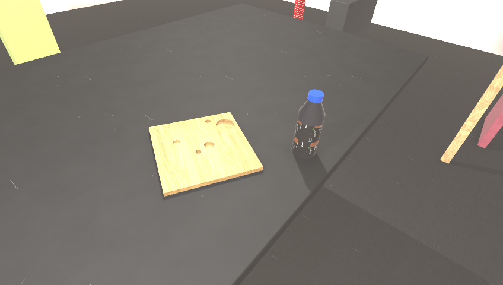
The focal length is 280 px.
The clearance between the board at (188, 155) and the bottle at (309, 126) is 9 centimeters.
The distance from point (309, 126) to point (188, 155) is 26 centimeters.
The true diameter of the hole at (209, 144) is 2 centimeters.
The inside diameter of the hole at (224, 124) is 4 centimeters.
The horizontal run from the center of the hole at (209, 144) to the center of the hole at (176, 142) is 7 centimeters.
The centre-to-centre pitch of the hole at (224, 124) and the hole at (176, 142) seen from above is 13 centimeters.
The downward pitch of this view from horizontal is 40 deg.
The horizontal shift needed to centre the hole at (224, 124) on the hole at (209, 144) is 9 centimeters.
